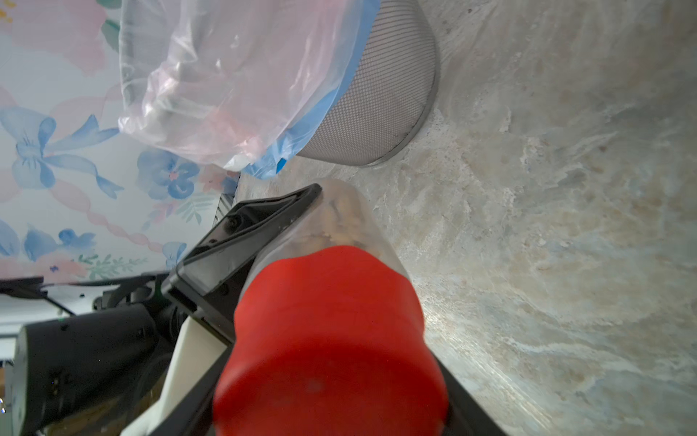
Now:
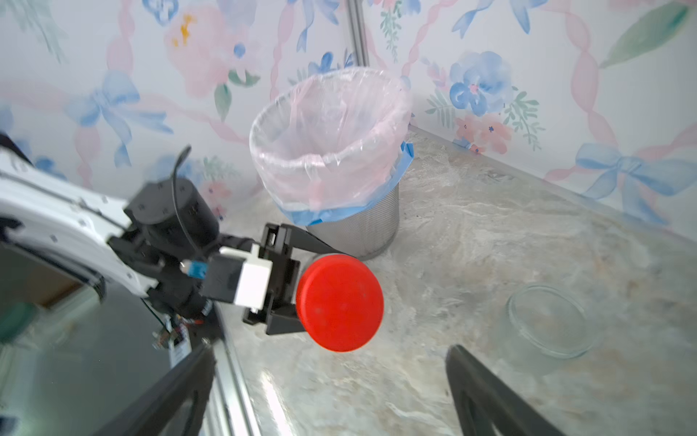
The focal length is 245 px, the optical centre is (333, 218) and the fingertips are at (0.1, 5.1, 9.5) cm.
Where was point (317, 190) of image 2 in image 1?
[229, 124]
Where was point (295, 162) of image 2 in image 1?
[144, 111]
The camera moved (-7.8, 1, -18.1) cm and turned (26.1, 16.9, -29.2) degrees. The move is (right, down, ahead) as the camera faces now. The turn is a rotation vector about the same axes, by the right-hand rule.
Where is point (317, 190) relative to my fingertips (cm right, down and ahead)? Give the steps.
Same point in image 1: (229, 124)
Lens distortion: small
Without the rotation = (229, 124) rotated by (-26.1, -16.9, 29.2) degrees = (188, 173)
Disparity in x = 188 - 317 = -129 px
Pixels from centre = 188 - 333 = -145 px
Depth = (focal length * move right - pixels from centre * move ahead) / disparity = (245 * (-7.8) - (-145) * (-18.1)) / (-129) = (-1911 - 2624.5) / (-129) = -4535.5 / (-129) = 35.2 cm
Right of the camera: about -2.3 cm
Down from the camera: about -3.7 cm
From the fingertips = (right, down, depth) - fingertips = (-2.3, -3.7, 35.2) - (0.1, 5.1, 9.5) = (-2.4, -8.8, 25.7) cm
If I closed now, would that point be between the fingertips? no
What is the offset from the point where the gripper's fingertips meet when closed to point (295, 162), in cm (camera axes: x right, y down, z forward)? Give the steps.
Same point in image 1: (144, 111)
Lens distortion: small
Without the rotation = (144, 111) rotated by (-26.1, -16.9, 29.2) degrees = (114, 114)
Disparity in x = 114 - 295 = -181 px
Pixels from centre = 114 - 333 = -219 px
Depth = (focal length * move right - pixels from centre * move ahead) / disparity = (245 * (-7.8) - (-219) * (-18.1)) / (-181) = (-1911 - 3963.9) / (-181) = -5874.9 / (-181) = 32.5 cm
Right of the camera: about -5.0 cm
Down from the camera: about -6.9 cm
From the fingertips = (right, down, depth) - fingertips = (-5.0, -6.9, 32.5) - (0.1, 5.1, 9.5) = (-5.1, -12.0, 23.0) cm
If I closed now, would that point be between the fingertips? no
